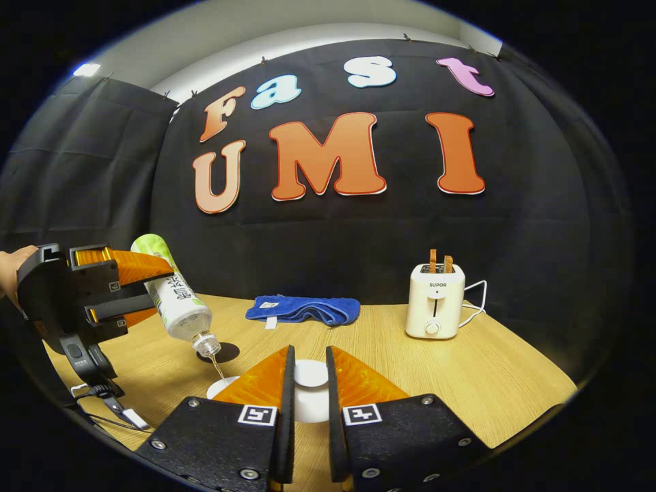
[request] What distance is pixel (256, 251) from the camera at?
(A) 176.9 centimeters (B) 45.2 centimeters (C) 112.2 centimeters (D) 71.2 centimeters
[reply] (D) 71.2 centimeters
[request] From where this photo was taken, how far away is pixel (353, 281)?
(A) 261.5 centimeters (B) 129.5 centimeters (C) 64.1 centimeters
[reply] (C) 64.1 centimeters
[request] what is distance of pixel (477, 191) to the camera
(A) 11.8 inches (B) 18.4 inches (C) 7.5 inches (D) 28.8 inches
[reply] (B) 18.4 inches
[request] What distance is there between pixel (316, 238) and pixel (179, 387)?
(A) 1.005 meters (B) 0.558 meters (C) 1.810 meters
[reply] (B) 0.558 meters
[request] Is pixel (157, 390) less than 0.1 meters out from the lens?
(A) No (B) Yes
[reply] (A) No
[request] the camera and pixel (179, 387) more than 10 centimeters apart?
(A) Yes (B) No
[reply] (A) Yes
